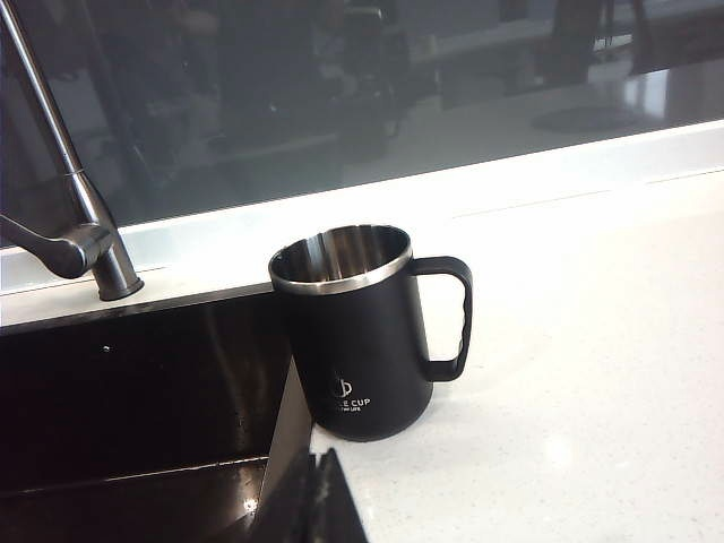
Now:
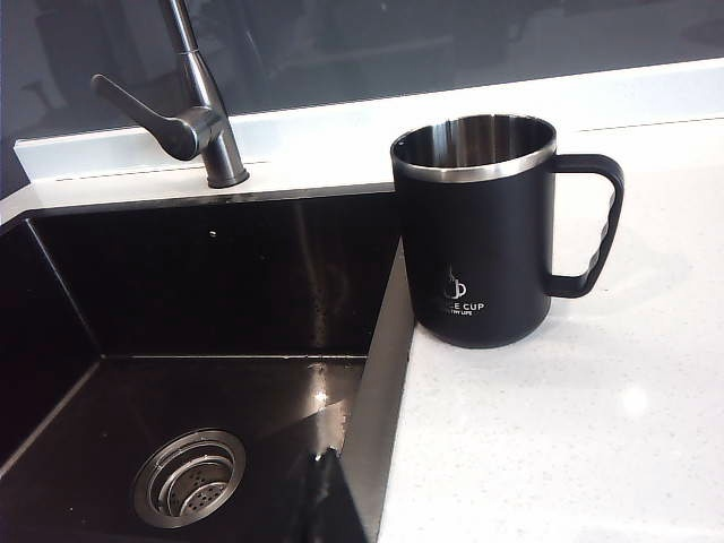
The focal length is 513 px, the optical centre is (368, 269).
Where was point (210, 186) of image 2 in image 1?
[102, 299]
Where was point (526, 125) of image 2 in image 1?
[386, 233]
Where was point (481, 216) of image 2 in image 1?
[355, 321]
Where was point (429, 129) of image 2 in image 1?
[303, 243]
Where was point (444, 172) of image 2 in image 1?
[319, 286]
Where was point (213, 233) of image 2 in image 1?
[106, 348]
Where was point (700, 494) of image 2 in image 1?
out of view
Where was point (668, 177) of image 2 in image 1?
[526, 254]
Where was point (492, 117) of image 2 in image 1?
[357, 227]
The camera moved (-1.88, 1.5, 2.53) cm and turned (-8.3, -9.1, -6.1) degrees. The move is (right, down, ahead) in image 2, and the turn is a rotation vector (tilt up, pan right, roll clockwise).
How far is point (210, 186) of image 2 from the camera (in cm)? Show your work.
Match in image 1: (102, 299)
Lens distortion: small
Corrected for the turn = (102, 299) rotated by (8.3, 9.1, 6.1) degrees = (199, 202)
Shift in y = 202 - 186 = 16 px
Pixels from centre = 202 - 269 = -67 px
Depth = (focal length * move down - pixels from centre * move ahead) / shift = (513 * 1.5 - (-67) * 2.53) / 16 = (769.5 - (-169.51)) / 16 = 939.01 / 16 = 58.7 cm
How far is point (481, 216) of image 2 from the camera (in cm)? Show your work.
Match in image 1: (355, 321)
Lens distortion: small
Corrected for the turn = (355, 321) rotated by (8.3, 9.1, 6.1) degrees = (435, 249)
Shift in x = 435 - 481 = -46 px
Pixels from centre = 435 - 368 = 67 px
Depth = (focal length * move right - pixels from centre * move ahead) / shift = (513 * (-1.88) - 67 * 2.53) / (-46) = (-964.44 - 169.51) / (-46) = -1133.95 / (-46) = 24.7 cm
